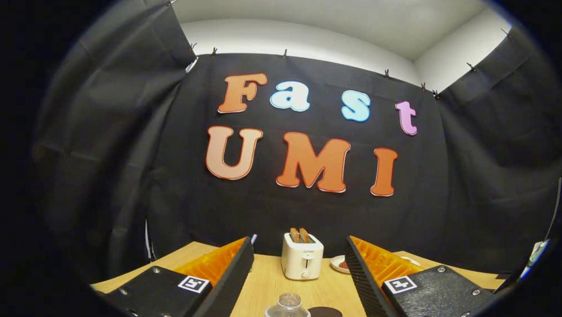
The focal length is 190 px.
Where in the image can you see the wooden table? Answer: x=268, y=291
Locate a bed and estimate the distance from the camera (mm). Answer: not in this picture
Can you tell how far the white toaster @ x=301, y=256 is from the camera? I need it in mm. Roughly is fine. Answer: 480
